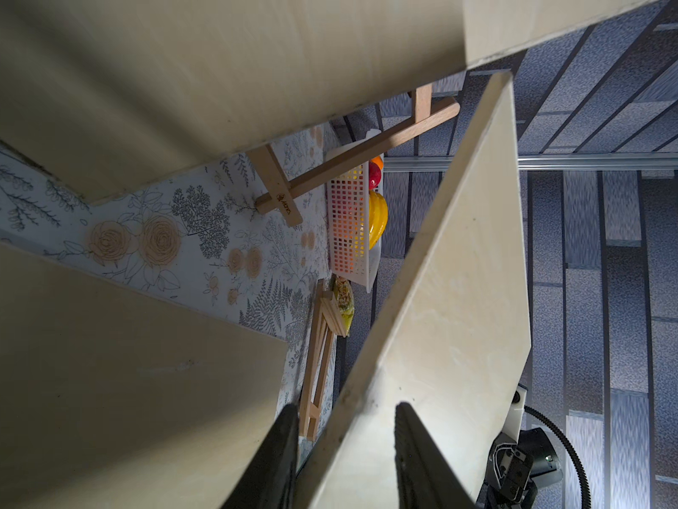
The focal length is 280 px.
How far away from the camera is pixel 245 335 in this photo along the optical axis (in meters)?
0.36

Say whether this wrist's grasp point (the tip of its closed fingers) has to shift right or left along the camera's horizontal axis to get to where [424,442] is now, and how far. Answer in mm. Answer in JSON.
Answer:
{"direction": "right", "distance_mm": 20}

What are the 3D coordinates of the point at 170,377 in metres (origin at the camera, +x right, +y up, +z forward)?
(-0.143, -0.098, 0.248)

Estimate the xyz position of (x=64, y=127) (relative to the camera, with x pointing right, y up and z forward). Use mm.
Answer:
(-105, 45, 111)

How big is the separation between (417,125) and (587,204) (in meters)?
0.75

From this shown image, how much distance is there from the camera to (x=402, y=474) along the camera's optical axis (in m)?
0.08

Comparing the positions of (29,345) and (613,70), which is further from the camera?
(613,70)

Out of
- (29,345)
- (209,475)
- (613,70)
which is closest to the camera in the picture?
(29,345)

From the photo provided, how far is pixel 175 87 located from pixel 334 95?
6.4cm

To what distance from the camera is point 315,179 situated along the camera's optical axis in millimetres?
361

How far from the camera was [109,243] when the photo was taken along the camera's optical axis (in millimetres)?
201

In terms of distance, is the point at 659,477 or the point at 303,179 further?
the point at 659,477

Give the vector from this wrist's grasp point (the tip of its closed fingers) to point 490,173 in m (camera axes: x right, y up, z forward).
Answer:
(0.064, 0.083, 0.028)

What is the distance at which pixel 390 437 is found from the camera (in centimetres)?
10.1

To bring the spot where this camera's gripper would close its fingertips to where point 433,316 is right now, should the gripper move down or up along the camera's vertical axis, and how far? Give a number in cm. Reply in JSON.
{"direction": "up", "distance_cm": 2.7}

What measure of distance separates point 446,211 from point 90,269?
0.22 meters

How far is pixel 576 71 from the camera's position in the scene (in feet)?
1.70

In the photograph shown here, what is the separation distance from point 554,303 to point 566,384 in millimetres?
199

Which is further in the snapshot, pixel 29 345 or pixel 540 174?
pixel 540 174

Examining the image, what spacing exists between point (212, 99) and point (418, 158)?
2.823 ft

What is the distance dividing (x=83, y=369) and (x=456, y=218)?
0.23 meters

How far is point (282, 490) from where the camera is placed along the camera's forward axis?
7.8 centimetres

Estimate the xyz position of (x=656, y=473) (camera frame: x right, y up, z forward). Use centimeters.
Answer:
(77.1, -49.8, 68.0)

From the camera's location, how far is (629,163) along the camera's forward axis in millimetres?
757

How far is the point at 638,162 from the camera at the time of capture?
751mm

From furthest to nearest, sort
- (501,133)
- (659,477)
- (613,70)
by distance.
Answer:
1. (659,477)
2. (613,70)
3. (501,133)

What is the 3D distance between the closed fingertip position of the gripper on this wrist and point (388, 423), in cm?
1.6
